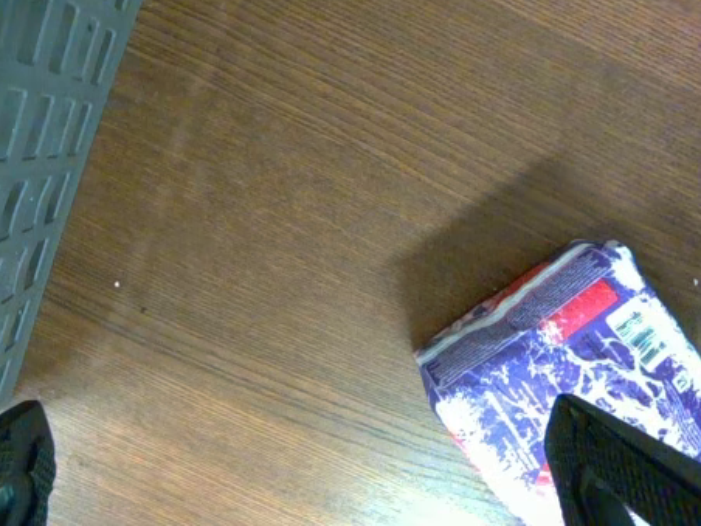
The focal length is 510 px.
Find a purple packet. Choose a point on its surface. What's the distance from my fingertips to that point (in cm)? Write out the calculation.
Where the fingertips would meet: pixel (297, 426), depth ≈ 9.5 cm
Purple packet: pixel (587, 371), depth ≈ 24.4 cm
Forward = object depth − fingertip depth = 24.4 − 9.5 = 14.9 cm
Right of the fingertips ≈ 14.0 cm
Down from the fingertips ≈ 2.7 cm
Straight-line distance = √(forward² + right² + down²) = √(14.9² + 14.0² + 2.7²) = 20.6 cm
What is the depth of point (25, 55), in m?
0.18
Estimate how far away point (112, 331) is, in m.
0.32
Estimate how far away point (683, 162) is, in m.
0.28
